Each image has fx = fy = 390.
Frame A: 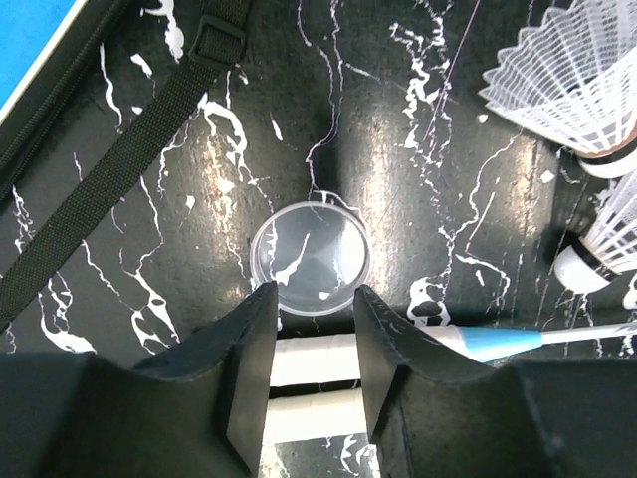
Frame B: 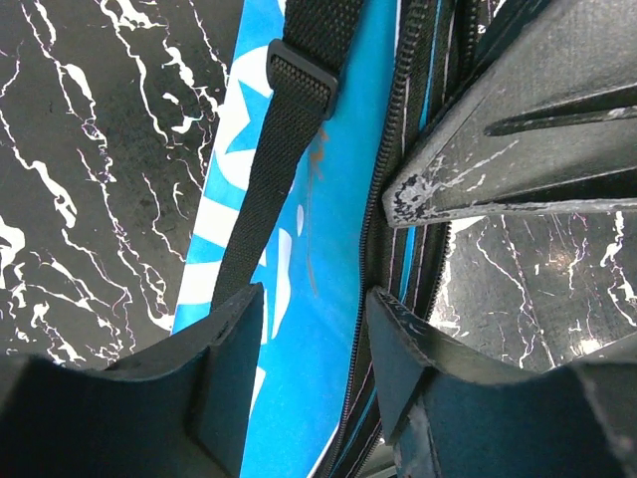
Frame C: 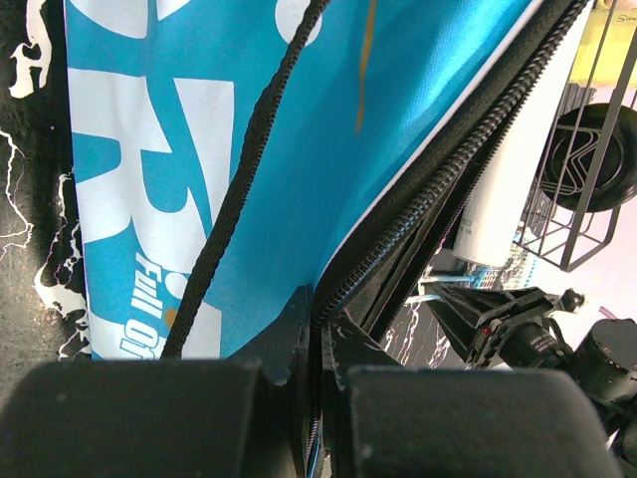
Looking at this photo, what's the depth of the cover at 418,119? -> 9.6 centimetres
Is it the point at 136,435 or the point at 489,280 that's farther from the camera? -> the point at 489,280
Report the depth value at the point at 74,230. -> 20.5 centimetres
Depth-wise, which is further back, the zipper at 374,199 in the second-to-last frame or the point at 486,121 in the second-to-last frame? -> the zipper at 374,199 in the second-to-last frame
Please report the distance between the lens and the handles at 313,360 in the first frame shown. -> 21.7 centimetres
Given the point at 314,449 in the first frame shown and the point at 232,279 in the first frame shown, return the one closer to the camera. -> the point at 232,279 in the first frame shown
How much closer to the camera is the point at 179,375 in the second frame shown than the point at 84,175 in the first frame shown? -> 13.6 centimetres
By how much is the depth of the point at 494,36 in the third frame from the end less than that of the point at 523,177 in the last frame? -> 26.3 centimetres
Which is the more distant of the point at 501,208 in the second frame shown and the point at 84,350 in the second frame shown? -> the point at 84,350 in the second frame shown
